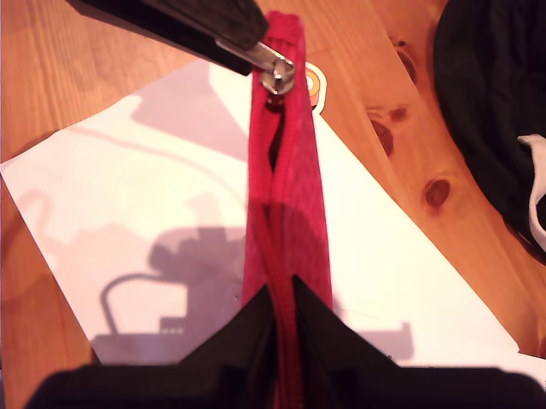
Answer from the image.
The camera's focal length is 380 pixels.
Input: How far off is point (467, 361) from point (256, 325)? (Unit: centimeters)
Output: 19.6 cm
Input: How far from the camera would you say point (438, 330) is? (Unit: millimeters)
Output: 240 mm
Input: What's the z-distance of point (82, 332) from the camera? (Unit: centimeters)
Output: 23.1 cm
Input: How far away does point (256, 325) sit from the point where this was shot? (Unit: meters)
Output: 0.094 m
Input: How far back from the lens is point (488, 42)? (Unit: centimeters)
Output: 28.2 cm
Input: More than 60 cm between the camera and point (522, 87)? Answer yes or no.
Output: no
